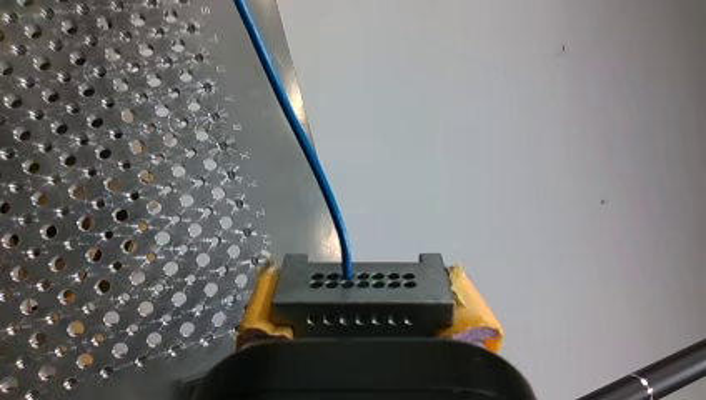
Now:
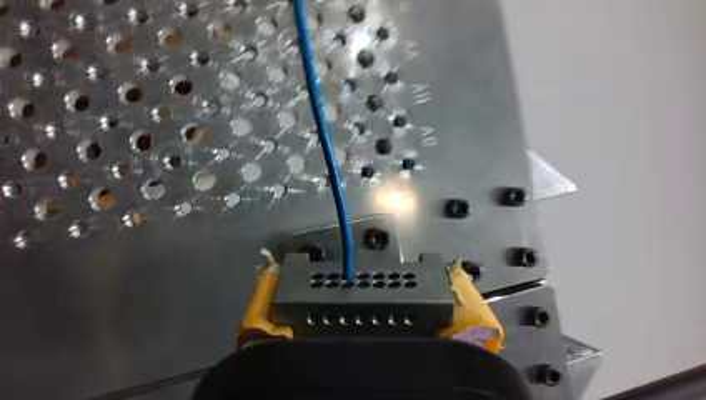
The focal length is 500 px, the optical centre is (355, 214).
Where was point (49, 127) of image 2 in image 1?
[0, 294]
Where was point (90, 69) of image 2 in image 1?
[28, 251]
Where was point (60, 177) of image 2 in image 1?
[8, 327]
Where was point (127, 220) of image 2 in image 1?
[57, 352]
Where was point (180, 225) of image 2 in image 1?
[95, 352]
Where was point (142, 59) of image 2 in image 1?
[65, 240]
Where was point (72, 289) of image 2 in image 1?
out of view
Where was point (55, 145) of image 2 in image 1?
[5, 306]
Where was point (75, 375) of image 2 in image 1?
out of view
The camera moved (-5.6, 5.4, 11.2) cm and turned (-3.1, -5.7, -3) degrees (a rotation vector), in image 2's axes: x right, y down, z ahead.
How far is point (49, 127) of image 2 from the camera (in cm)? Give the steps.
Match in image 1: (0, 294)
Lens distortion: small
With the camera's turn undone = (0, 294) rotated by (3.1, 5.7, 3) degrees = (69, 246)
Shift in y = 246 - 127 = 119 px
Pixels from centre = 246 - 214 = 32 px
Depth = (focal length * move down - pixels from centre * move ahead) / shift = (500 * 5.4 - 32 * 11.2) / 119 = (2700 - 358.4) / 119 = 2341.6 / 119 = 19.7 cm
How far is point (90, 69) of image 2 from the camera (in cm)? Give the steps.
Match in image 1: (28, 251)
Lens distortion: small
With the camera's turn undone = (28, 251) rotated by (3.1, 5.7, 3) degrees = (95, 208)
Shift in y = 208 - 69 = 139 px
Pixels from centre = 208 - 214 = -6 px
Depth = (focal length * move down - pixels from centre * move ahead) / shift = (500 * 5.4 - (-6) * 11.2) / 139 = (2700 - (-67.2)) / 139 = 2767.2 / 139 = 19.9 cm
